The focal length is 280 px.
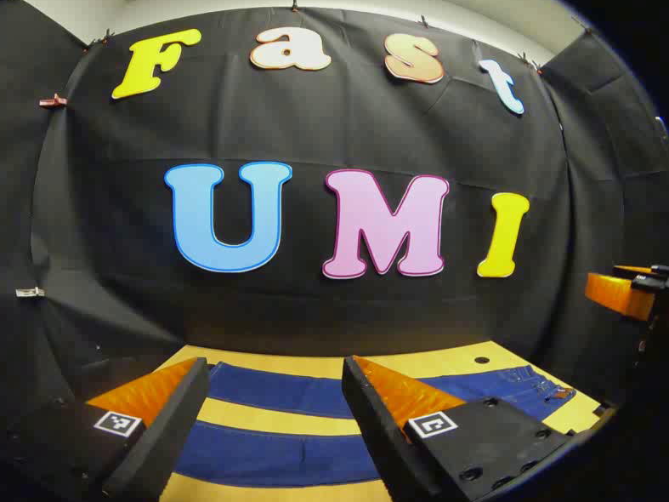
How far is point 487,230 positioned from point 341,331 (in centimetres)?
56.6

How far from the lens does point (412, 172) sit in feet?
2.242

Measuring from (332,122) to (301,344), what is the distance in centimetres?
69.5

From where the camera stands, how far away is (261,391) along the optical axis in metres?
0.551

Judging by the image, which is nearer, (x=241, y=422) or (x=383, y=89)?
(x=241, y=422)

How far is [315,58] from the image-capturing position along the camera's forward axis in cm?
59.9

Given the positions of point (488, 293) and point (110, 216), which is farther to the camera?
point (488, 293)

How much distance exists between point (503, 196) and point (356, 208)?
52.6cm

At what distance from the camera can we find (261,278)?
2.209 feet

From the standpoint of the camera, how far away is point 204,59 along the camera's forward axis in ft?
1.763

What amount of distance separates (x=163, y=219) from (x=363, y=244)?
523 millimetres

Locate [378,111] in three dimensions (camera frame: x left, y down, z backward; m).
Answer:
(-0.140, -0.424, -0.647)

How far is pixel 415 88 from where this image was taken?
0.661 metres

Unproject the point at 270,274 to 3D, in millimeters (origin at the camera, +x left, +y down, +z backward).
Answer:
(160, 68, -673)

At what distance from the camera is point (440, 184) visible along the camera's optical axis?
0.701 meters

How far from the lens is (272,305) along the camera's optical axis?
70.0 cm

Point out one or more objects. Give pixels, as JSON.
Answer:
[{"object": "jeans", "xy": [279, 453]}]

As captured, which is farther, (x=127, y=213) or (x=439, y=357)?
(x=439, y=357)
